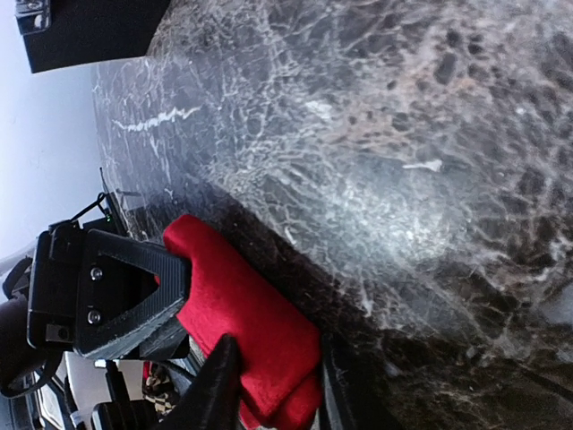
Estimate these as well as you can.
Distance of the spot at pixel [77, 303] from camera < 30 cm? yes
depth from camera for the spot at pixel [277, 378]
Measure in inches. 3.1 in
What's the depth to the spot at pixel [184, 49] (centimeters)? 12.1 cm
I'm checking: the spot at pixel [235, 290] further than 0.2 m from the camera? no
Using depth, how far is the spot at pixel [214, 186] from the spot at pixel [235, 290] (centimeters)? 5.1 cm
